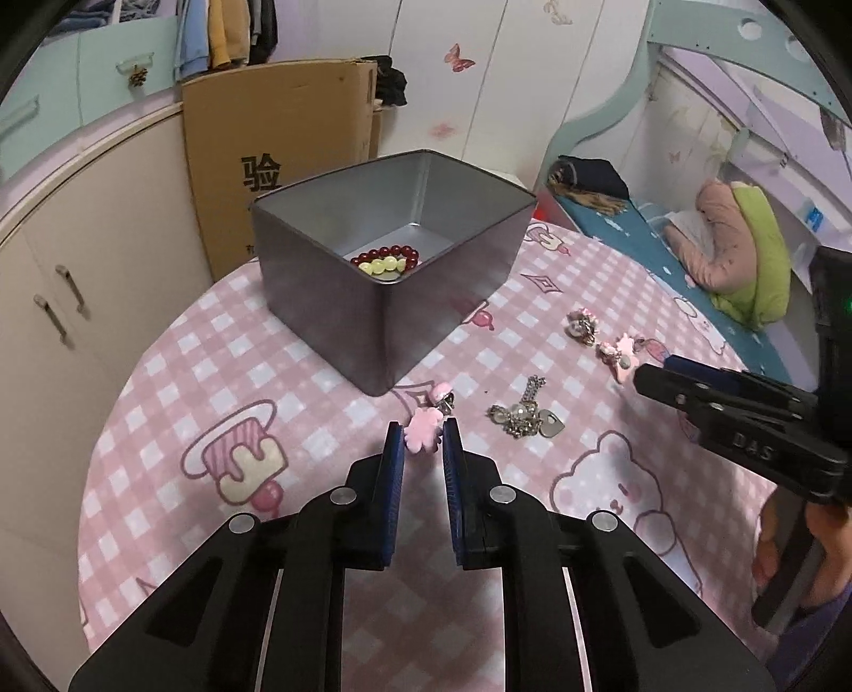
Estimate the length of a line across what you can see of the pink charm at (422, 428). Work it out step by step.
Real size ≈ 2.0 cm
Edge pixels: (418, 452), (427, 407)
Size in the image = √((427 - 418)² + (452 - 407)²) = 46 px
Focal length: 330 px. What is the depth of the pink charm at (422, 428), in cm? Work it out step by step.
Distance = focal length · real size / size in the image = 330 · 2.0 / 46 = 14.3 cm
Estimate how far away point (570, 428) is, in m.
0.161
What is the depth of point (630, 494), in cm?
13.9
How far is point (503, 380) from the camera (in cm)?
17.3
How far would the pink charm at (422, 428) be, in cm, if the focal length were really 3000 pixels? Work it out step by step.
Distance = focal length · real size / size in the image = 3000 · 2.0 / 46 = 130.4 cm
